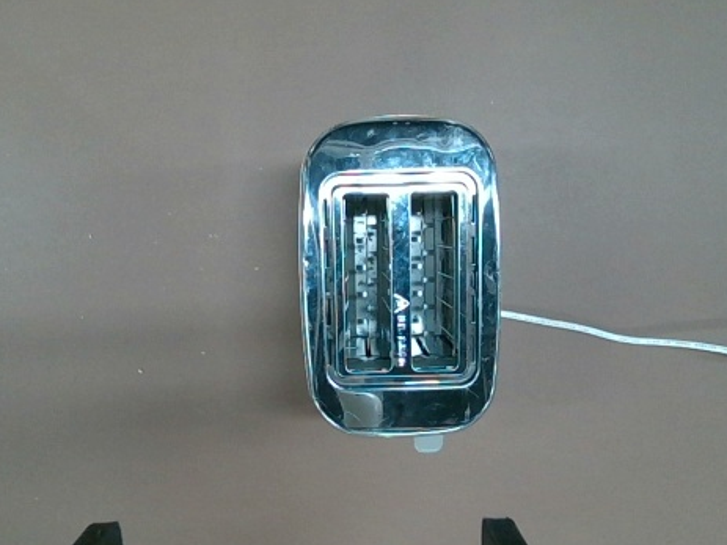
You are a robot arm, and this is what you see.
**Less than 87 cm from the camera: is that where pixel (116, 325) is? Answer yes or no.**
yes

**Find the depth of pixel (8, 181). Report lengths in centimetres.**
approximately 63.5 cm

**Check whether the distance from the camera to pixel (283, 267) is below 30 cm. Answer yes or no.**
no

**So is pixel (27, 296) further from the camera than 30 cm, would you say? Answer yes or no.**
yes

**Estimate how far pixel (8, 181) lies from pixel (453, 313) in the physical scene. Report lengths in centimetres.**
approximately 48.9 cm

